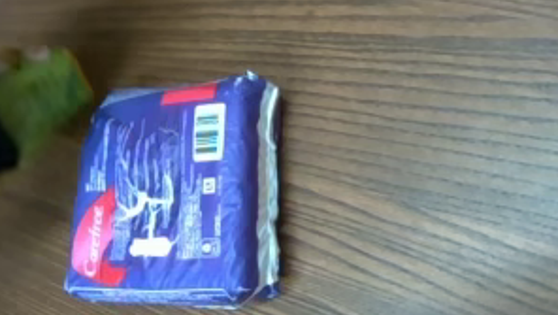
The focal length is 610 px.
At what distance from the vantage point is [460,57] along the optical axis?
1.158 feet

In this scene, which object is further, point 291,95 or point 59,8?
point 59,8

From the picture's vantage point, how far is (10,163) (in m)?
0.39

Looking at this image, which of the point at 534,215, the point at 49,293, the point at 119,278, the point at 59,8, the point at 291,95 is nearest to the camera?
the point at 534,215

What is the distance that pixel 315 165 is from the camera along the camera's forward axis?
37.9 centimetres

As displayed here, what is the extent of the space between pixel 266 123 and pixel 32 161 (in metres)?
0.21

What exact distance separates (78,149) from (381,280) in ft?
0.79

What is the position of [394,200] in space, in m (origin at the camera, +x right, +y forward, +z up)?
(0.068, 0.356, -0.025)

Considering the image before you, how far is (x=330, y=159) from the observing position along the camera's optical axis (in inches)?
14.78

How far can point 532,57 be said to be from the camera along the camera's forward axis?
0.34 m

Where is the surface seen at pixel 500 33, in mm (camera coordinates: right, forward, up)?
(128, 346, 71)

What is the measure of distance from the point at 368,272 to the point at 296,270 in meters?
0.04

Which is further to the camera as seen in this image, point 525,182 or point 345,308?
point 345,308

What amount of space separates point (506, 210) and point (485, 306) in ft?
0.18

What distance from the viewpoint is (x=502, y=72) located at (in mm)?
342

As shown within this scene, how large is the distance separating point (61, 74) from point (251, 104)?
0.14m

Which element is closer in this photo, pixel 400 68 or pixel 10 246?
pixel 400 68

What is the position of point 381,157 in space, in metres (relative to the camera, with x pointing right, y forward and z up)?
(0.062, 0.363, 0.000)

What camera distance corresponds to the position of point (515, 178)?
1.085ft

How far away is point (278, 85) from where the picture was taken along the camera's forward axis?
397 mm

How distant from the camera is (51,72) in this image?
1.323 feet

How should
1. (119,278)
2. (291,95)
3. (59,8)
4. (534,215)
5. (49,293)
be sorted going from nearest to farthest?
1. (534,215)
2. (119,278)
3. (291,95)
4. (49,293)
5. (59,8)

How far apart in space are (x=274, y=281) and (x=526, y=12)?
0.21 meters
